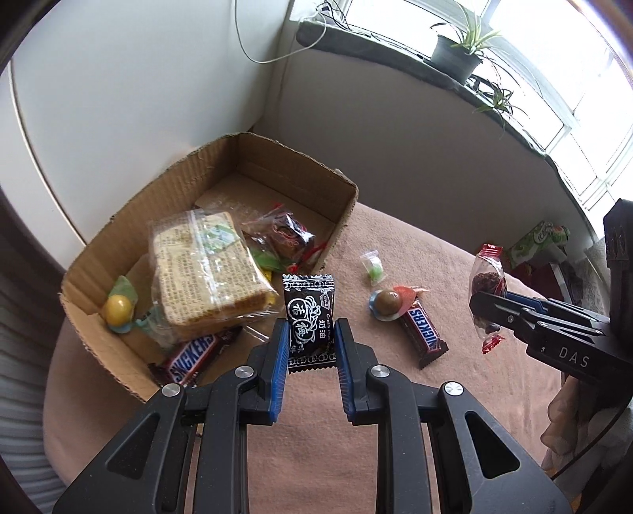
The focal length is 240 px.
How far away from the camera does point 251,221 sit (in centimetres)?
25.8

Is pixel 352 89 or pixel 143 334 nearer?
pixel 143 334

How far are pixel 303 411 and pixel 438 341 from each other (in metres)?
0.158

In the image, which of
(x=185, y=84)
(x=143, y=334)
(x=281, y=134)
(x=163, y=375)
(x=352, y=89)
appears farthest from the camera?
(x=281, y=134)

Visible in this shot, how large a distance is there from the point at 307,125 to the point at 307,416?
0.714 meters

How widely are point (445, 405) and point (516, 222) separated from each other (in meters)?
1.018

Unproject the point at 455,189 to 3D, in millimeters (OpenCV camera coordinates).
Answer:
(481, -249, 688)

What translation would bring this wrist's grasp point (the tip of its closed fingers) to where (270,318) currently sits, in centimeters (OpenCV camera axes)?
(-3.7, 1.5, 8.1)

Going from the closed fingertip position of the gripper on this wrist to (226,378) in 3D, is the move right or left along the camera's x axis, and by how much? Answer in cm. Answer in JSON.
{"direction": "left", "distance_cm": 2.9}

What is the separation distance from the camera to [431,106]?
48.9cm

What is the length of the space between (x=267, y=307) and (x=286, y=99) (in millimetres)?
639

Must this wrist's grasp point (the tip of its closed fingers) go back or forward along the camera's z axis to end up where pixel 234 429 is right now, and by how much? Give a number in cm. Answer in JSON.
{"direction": "back", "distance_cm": 8.0}

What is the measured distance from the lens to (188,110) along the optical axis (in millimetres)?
280

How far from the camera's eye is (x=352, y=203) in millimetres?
235

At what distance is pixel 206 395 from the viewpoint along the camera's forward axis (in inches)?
2.63

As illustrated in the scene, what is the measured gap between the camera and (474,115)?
1.511ft

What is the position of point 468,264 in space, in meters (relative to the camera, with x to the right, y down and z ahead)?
(0.250, 0.003, 0.333)

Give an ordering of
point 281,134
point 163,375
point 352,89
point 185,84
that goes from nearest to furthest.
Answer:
1. point 163,375
2. point 185,84
3. point 352,89
4. point 281,134

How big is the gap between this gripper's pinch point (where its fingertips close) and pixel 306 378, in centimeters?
9.6

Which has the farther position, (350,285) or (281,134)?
(281,134)

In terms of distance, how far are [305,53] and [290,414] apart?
720 mm

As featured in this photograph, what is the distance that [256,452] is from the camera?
15.3 centimetres

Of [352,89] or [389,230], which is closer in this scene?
[389,230]

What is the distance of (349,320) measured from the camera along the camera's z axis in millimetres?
240

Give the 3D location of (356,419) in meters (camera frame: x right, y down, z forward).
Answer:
(0.014, 0.049, 0.064)

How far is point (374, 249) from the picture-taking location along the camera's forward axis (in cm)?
29.3
